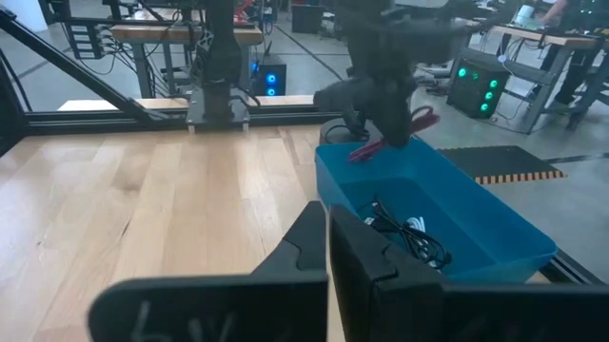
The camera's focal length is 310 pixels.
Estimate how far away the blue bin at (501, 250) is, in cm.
36.7
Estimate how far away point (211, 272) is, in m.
0.338
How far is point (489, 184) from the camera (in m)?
2.198
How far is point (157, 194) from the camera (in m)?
0.447
